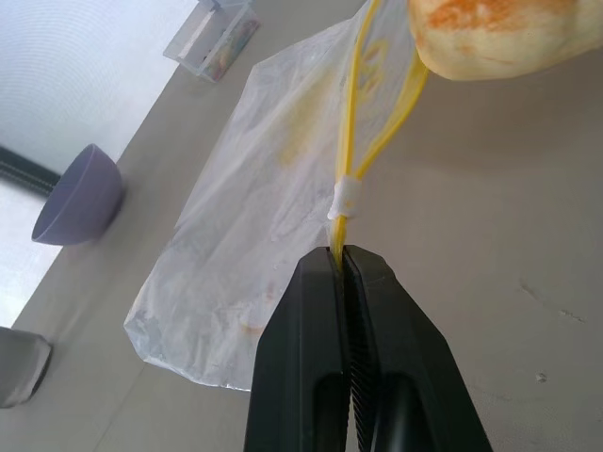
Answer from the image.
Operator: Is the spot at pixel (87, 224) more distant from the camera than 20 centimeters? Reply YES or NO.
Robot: YES.
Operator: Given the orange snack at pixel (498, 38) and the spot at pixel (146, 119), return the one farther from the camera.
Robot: The spot at pixel (146, 119).
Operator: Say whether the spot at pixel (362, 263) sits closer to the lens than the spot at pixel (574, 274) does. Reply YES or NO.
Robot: YES.
